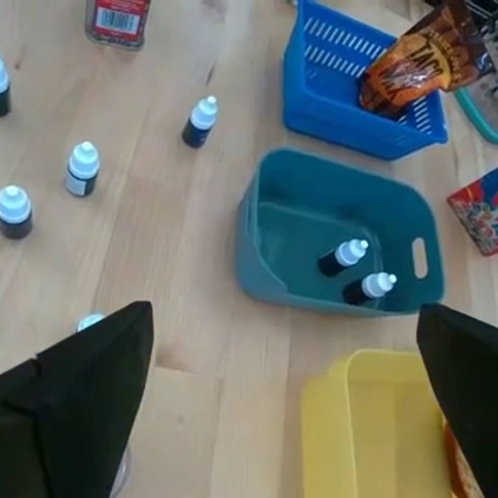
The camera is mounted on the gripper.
Suppose the image is mirrored across its vertical midline. Is the brown packet located at (417, 62) then left or right of centre?

left

If the image were mistakenly rotated a full 360 degrees, which side of centre would the brown packet located at (417, 62) land on, left or right?

right

